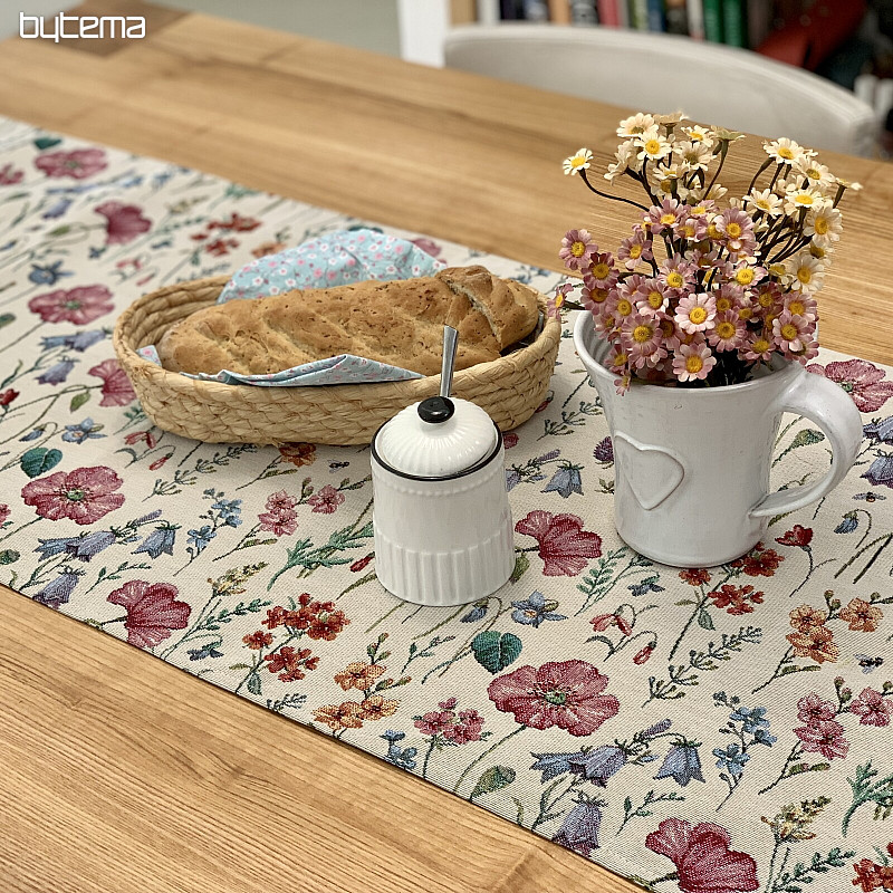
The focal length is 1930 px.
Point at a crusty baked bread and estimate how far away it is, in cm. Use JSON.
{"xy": [355, 326], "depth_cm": 122.1}
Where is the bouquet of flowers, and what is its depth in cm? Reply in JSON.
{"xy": [704, 256], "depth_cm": 101.0}
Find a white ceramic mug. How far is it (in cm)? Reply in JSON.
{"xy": [710, 455], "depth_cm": 107.4}
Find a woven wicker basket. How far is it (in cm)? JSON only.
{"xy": [308, 403], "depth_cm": 121.2}
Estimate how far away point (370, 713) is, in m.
1.071
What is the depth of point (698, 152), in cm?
101.9
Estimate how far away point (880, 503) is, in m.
1.182
